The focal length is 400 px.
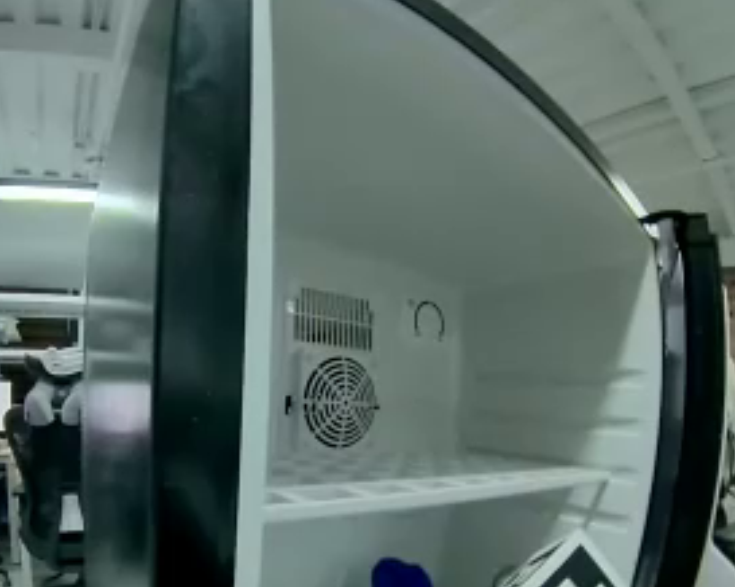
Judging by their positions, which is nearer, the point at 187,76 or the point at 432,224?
the point at 187,76

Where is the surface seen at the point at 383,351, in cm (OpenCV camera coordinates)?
(1.6, 5.4, 40.9)

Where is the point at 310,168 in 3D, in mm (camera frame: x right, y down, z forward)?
(-32, -78, 266)

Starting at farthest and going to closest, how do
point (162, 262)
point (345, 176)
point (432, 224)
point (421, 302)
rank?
1. point (421, 302)
2. point (432, 224)
3. point (345, 176)
4. point (162, 262)

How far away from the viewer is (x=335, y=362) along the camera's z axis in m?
0.360

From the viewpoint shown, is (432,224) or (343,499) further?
(432,224)

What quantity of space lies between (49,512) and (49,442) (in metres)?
0.314

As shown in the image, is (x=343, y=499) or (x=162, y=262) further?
(x=343, y=499)

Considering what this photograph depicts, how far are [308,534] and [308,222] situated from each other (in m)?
0.267

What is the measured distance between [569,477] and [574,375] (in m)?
0.122

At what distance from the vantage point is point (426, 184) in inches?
11.61

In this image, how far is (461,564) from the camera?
15.93 inches

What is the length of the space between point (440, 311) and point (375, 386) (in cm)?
12.8

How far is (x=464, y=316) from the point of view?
49.0 cm

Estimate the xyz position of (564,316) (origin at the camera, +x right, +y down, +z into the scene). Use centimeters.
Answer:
(18.6, 1.3, 41.0)

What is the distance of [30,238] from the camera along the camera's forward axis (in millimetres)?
2884

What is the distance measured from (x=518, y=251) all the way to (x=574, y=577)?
27.3cm

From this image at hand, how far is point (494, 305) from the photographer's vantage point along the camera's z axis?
0.467 m

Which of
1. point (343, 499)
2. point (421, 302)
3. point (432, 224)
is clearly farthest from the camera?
point (421, 302)

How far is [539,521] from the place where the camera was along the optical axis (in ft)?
1.200

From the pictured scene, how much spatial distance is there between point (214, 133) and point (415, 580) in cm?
35.8

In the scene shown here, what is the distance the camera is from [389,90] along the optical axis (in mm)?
207

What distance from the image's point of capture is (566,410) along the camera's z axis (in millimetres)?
383
